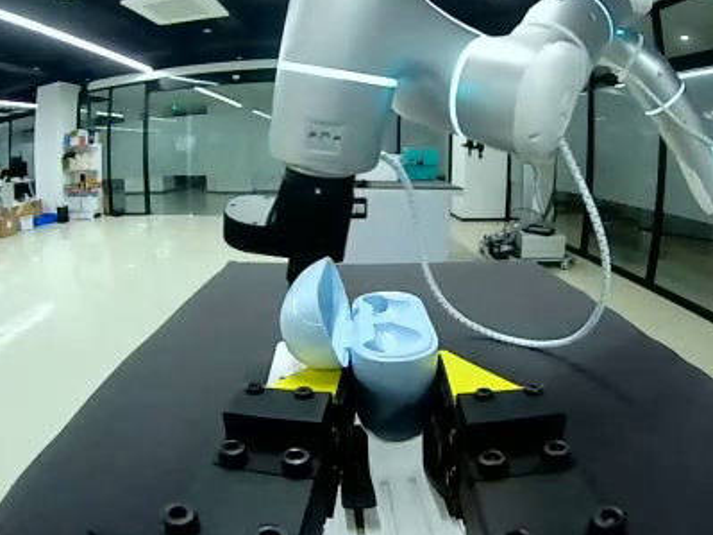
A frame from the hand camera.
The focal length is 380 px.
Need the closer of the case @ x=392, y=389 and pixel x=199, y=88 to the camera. Pretty sure it's the case @ x=392, y=389.
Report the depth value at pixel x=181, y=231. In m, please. Around 3.97 meters.
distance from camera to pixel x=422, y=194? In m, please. It's about 2.61 meters away.
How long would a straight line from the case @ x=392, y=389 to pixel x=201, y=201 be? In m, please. Around 5.39 meters, point to point.
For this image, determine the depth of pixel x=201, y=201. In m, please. I'd say 4.94 meters.
